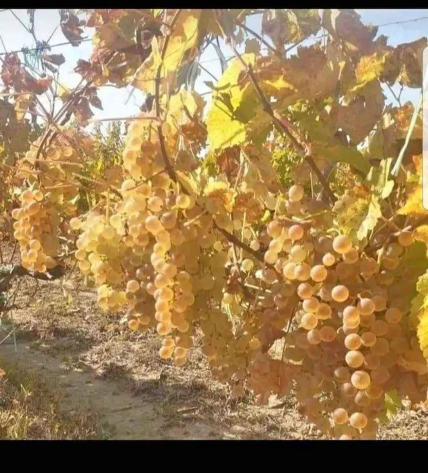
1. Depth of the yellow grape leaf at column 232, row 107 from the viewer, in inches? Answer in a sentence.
The z-distance from the camera to the yellow grape leaf at column 232, row 107 is 39.2 in.
